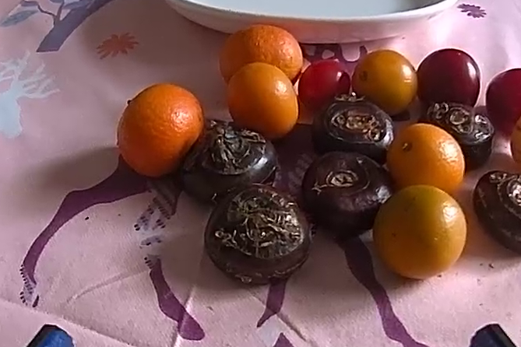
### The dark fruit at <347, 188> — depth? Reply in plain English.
The picture puts the dark fruit at <347, 188> at a depth of 20.2 centimetres.

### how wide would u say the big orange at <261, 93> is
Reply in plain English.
A gripper closing on the big orange at <261, 93> needs an opening of about 3.7 centimetres.

